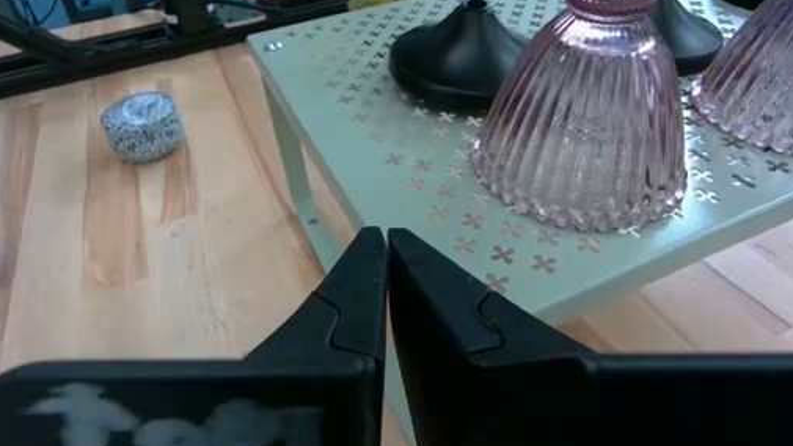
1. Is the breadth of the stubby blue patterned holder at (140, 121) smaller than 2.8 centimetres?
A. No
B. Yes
A.
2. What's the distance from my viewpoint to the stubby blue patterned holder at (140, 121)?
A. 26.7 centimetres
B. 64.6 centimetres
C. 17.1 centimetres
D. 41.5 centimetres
D.
